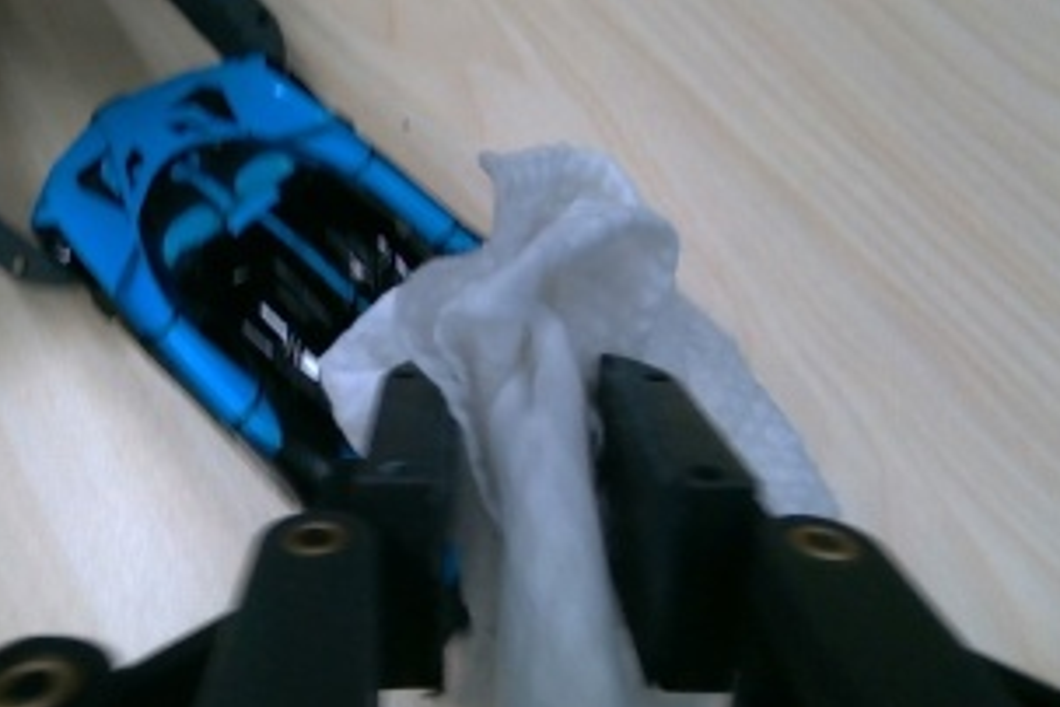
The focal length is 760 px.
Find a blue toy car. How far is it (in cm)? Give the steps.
Pixel: (232, 222)
Endpoints: (157, 359), (356, 137)
Size in pixels = √((356 - 157)² + (359 - 137)²) = 298 px
Physical size ≈ 6.2 cm
Depth = focal length × physical size / size in pixels = 760 × 6.2 / 298 = 15.8 cm
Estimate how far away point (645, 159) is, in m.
0.19
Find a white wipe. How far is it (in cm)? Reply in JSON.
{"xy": [505, 316], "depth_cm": 9.3}
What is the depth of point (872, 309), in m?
0.17
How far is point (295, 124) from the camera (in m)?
0.17
